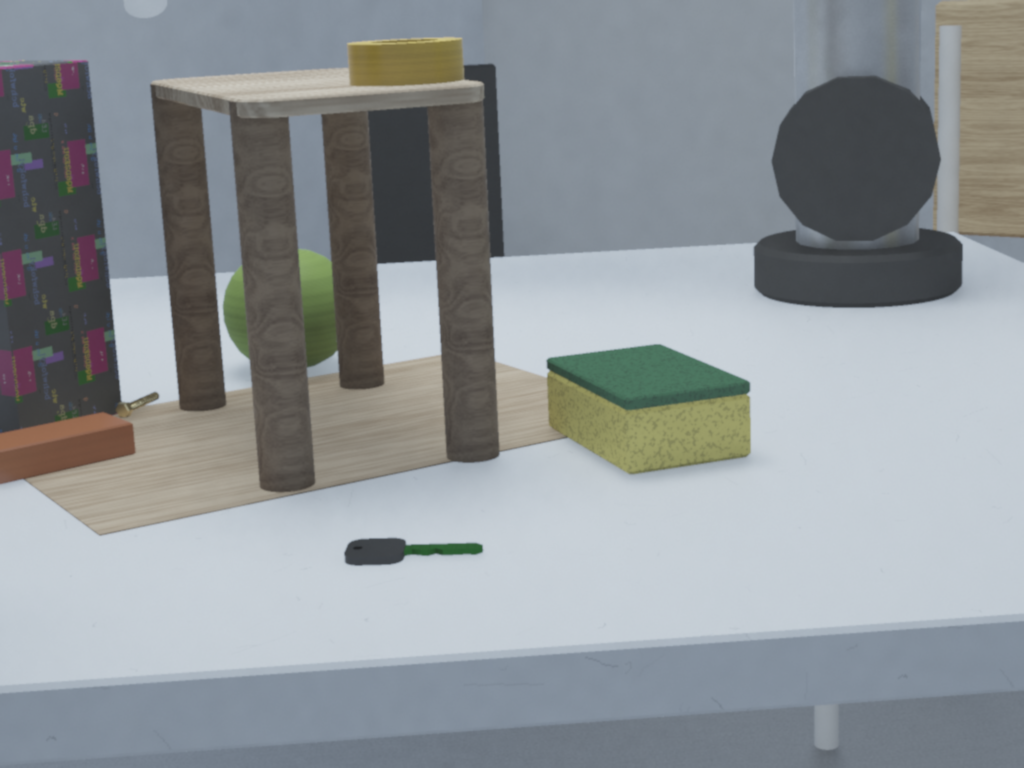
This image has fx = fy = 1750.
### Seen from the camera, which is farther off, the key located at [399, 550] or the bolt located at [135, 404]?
The bolt is deeper.

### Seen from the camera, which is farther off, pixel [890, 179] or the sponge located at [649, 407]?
Pixel [890, 179] is deeper.

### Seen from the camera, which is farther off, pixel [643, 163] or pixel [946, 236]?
Pixel [643, 163] is deeper.

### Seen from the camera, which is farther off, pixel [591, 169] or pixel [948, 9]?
Pixel [591, 169] is deeper.

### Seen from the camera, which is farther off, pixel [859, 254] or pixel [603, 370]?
Pixel [859, 254] is deeper.

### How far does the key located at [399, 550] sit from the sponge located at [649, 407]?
Just about 153 mm.

